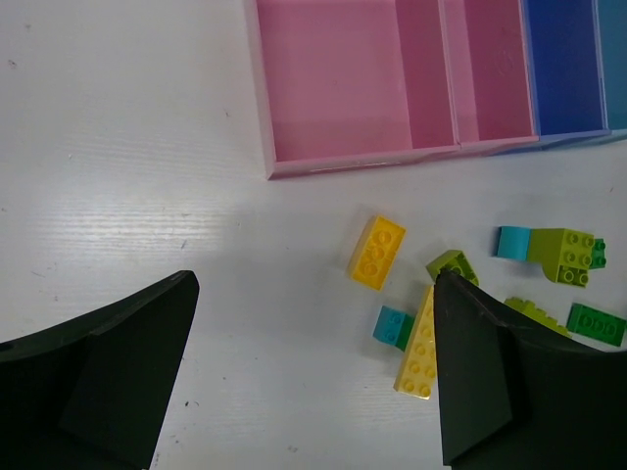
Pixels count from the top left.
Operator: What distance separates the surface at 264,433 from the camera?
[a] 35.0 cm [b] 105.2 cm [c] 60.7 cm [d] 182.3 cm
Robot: [a] 35.0 cm
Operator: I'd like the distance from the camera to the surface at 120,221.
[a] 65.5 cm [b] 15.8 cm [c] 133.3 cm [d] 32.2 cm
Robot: [d] 32.2 cm
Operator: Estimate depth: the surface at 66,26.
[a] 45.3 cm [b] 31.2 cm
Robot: [b] 31.2 cm
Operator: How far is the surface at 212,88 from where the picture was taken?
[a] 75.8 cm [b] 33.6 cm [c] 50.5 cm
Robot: [b] 33.6 cm
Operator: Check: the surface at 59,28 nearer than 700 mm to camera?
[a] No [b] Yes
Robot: [b] Yes
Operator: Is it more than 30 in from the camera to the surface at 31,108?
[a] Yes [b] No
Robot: [b] No
